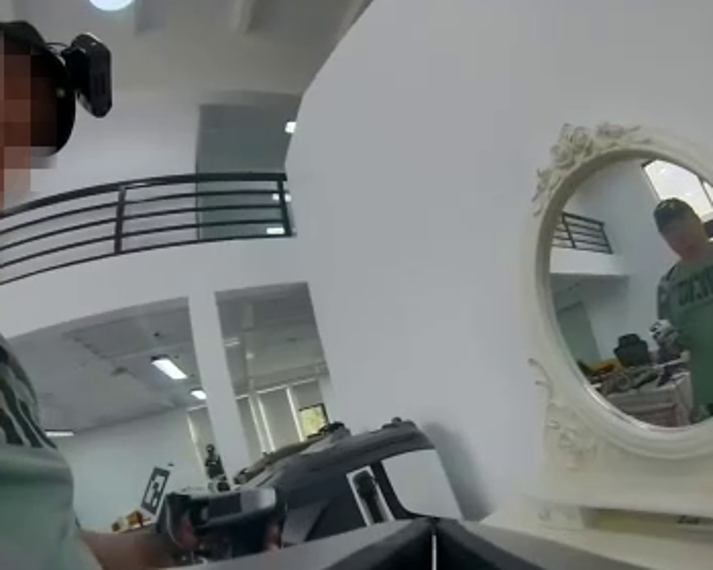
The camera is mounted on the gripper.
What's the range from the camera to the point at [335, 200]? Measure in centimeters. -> 198.0 centimeters
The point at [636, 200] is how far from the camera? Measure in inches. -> 17.8 inches
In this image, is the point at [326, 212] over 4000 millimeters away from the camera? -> no
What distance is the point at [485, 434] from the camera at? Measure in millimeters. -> 841 millimeters
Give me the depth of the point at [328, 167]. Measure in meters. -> 2.057 meters
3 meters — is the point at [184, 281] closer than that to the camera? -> yes
